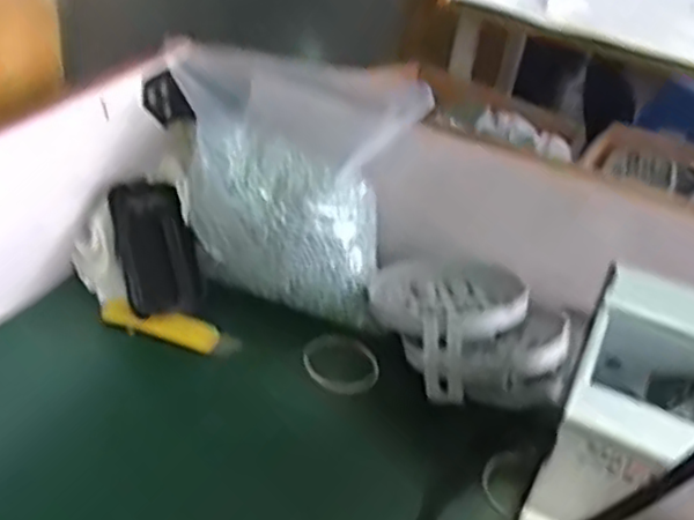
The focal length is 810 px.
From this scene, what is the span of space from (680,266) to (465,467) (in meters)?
0.197

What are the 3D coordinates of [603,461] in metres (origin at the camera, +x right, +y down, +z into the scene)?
(0.105, 0.083, 0.338)

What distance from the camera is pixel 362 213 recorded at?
566mm

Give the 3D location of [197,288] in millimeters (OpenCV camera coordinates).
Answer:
(-106, 20, 571)

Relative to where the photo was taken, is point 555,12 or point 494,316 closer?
point 494,316

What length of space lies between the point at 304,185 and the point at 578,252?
194mm

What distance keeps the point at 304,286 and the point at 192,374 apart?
0.098 metres

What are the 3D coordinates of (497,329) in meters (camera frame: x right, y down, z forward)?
(0.095, 0.044, 0.516)

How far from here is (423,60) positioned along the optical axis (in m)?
1.474

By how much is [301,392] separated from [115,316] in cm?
14.0

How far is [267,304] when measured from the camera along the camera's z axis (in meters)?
0.580

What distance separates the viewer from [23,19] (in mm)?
585

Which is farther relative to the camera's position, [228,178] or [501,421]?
[228,178]

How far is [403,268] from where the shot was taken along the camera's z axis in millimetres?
590

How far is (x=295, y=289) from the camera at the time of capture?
569mm

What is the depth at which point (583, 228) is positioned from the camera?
557 mm

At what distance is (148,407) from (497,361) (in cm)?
22.6

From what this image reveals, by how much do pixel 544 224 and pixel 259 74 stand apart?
236 mm

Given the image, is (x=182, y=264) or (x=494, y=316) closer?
(x=494, y=316)

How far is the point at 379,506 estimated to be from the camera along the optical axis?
0.468 m

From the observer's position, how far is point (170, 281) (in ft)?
1.878

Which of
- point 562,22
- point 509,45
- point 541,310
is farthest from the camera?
point 509,45

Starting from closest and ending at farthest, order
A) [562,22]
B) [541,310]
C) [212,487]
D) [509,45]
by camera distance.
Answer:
[212,487] → [541,310] → [562,22] → [509,45]
